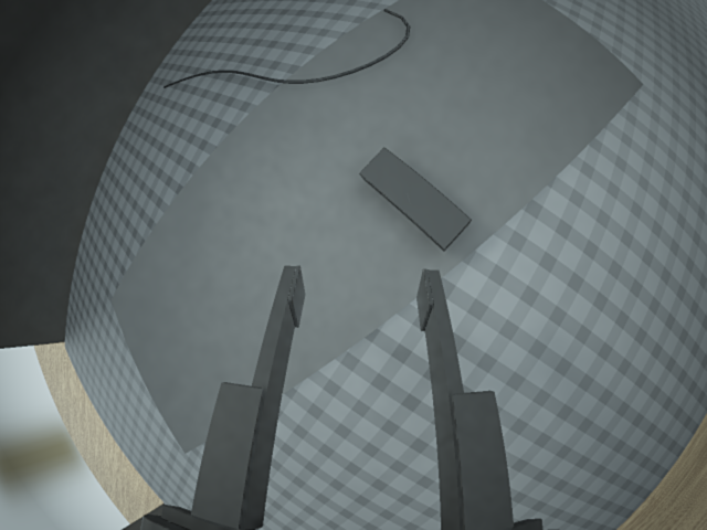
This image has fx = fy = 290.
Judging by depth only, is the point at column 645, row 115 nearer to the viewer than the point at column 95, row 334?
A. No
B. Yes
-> B
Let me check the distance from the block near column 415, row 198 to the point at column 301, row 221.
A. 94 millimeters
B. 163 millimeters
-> A
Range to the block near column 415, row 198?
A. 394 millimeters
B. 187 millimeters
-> B
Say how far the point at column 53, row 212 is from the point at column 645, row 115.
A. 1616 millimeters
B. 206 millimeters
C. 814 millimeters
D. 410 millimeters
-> C
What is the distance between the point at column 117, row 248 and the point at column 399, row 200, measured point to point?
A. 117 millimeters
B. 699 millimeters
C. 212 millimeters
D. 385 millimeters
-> D
